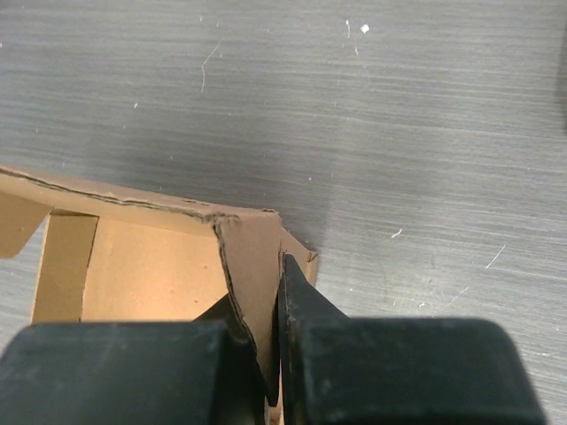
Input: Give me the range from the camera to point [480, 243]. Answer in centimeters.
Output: approximately 32.9 cm
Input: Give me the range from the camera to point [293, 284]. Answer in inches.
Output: approximately 4.1 in
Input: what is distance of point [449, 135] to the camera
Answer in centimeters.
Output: approximately 33.5 cm
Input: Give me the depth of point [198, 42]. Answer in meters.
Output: approximately 0.382 m
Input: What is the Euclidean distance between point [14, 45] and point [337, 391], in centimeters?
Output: approximately 55.8 cm
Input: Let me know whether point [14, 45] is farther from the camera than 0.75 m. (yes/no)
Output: no
